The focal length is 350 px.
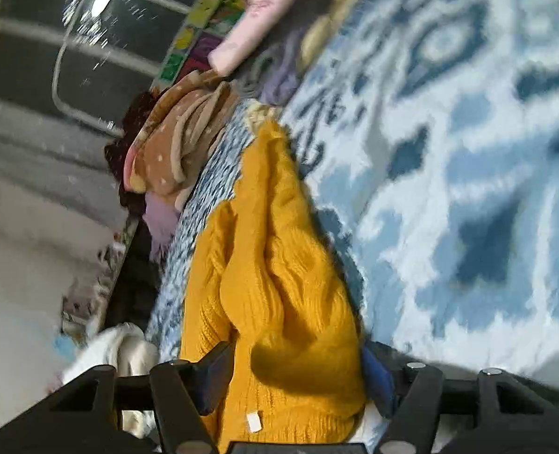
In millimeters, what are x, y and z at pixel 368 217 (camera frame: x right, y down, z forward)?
(47, -5, 184)

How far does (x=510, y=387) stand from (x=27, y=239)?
2.795m

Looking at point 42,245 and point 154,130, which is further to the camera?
point 42,245

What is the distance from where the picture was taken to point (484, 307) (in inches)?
4.02

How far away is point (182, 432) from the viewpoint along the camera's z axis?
0.193ft

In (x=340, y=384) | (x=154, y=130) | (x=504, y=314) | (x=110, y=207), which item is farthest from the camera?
(x=110, y=207)

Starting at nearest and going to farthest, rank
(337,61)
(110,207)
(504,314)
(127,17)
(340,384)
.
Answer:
(504,314) → (340,384) → (337,61) → (127,17) → (110,207)

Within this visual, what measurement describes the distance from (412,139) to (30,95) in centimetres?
226.6

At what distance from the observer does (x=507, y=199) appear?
0.351 feet

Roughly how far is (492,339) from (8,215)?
277.6 cm

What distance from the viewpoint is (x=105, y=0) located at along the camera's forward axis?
1.405 metres

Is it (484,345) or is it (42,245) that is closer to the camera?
(484,345)

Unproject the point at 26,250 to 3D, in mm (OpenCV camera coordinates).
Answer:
(-1838, 108, 2040)

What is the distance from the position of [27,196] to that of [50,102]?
688mm

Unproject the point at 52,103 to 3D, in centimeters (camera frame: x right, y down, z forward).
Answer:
(-133.1, -76.5, 164.5)

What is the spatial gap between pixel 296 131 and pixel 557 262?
327mm

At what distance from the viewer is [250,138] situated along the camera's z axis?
1.992ft

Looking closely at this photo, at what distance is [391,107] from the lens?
20.5 centimetres

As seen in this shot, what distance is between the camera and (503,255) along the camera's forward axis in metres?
0.102

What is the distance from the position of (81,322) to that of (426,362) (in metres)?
2.002

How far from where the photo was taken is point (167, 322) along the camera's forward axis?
67.7cm

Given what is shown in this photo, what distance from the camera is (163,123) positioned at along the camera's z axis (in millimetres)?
1231
